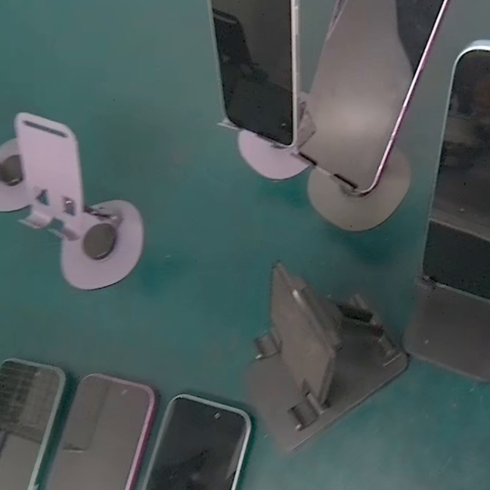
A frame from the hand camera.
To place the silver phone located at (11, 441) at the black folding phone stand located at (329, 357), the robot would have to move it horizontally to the right in the image.
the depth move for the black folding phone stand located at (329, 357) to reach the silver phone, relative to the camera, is farther
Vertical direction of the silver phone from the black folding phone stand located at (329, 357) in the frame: down
